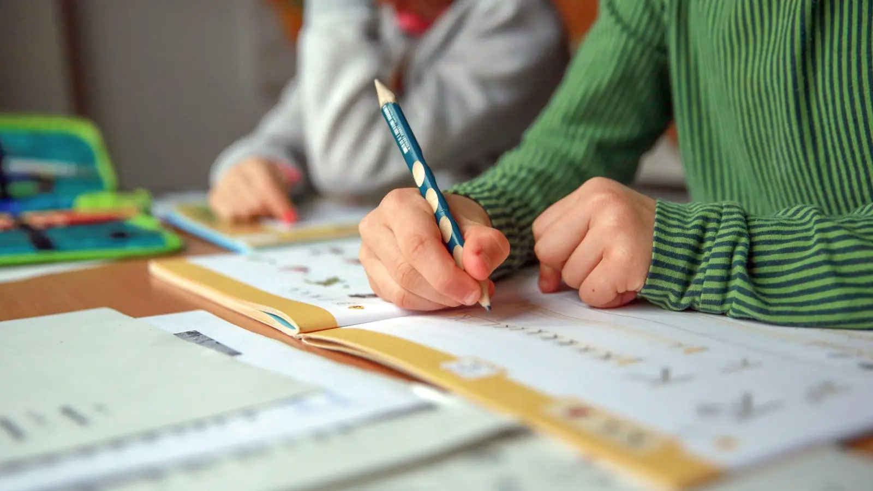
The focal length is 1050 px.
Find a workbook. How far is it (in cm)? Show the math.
Position in the image: (260, 229)
Edges: (152, 211), (356, 225)
Size in the image = sqrt((356 - 152)^2 + (225 - 211)^2) = 204 px
True size: about 20.5 cm
Depth = focal length * true size / size in the image = 1050 * 20.5 / 204 = 105.5 cm
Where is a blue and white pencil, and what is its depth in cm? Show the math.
Position in the image: (424, 180)
Edges: (377, 81), (489, 309)
Size in the image = sqrt((489 - 377)^2 + (309 - 81)^2) = 254 px
True size: about 16.1 cm
Depth = focal length * true size / size in the image = 1050 * 16.1 / 254 = 66.6 cm
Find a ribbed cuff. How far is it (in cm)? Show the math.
Position in the image: (695, 255)
Edges: (672, 309), (717, 203)
Size in the image = sqrt((717 - 672)^2 + (309 - 203)^2) = 115 px
True size: about 7.0 cm
Depth = focal length * true size / size in the image = 1050 * 7.0 / 115 = 63.9 cm
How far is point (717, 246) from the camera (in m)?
0.635
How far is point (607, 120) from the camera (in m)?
0.867
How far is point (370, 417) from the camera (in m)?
0.500
